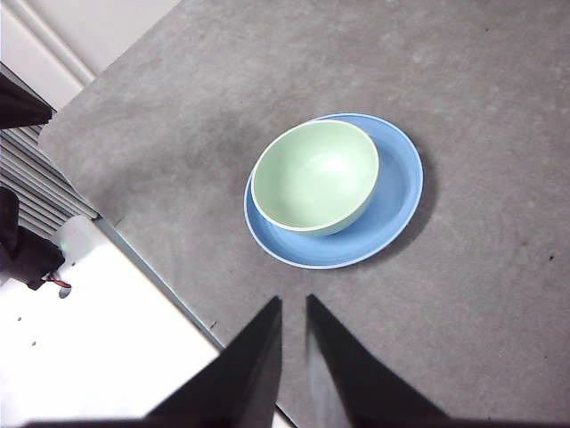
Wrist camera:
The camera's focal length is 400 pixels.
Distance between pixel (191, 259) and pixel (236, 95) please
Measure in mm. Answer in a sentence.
My estimate is 261 mm.
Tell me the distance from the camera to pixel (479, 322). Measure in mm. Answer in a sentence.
Pixel (479, 322) sits about 347 mm away.
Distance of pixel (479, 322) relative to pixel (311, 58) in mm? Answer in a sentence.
I get 421 mm.
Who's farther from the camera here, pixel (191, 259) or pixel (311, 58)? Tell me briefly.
Pixel (311, 58).
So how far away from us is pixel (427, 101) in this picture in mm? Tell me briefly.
Close to 481 mm.
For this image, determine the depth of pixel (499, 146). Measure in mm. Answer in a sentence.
It's roughly 422 mm from the lens.
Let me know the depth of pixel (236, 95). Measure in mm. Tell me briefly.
Close to 597 mm.
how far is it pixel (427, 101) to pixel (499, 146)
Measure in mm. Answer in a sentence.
It's about 103 mm.
